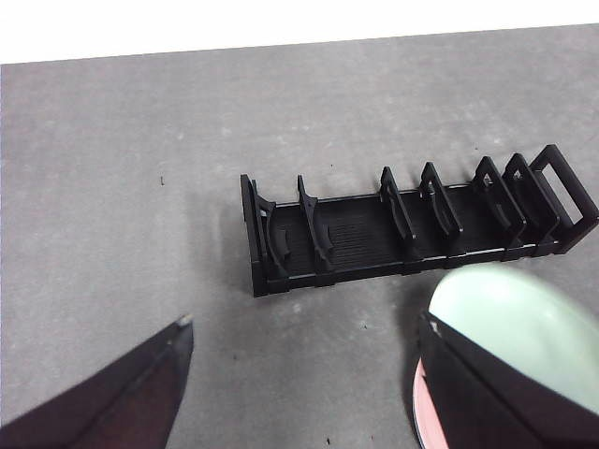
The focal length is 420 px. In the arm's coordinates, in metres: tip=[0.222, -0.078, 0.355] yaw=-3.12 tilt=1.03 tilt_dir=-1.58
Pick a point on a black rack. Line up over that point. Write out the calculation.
Black rack: pixel (316, 242)
Where the gripper would land: below the image
Gap right in the image: about 0.025 m
Gap up in the image: about 0.228 m
Image right, in the arm's axes = (cos(yaw), sin(yaw)) = (cos(-3.12), sin(-3.12)) = (-1.000, -0.022)
Image up, in the arm's axes = (-sin(yaw), cos(yaw)) = (0.022, -1.000)
Move = gap right * image right + gap up * image up = 0.025 * (-1.000, -0.022) + 0.228 * (0.022, -1.000) = (-0.020, -0.229) m
New position = tip + move = (0.222, -0.078) + (-0.020, -0.229) = (0.202, -0.307) m
Distance to move = sqrt((-0.020)^2 + (-0.229)^2) = 0.230 m
Lined up before the move (within 0.02 m)? 0.230 >= 0.02, so no
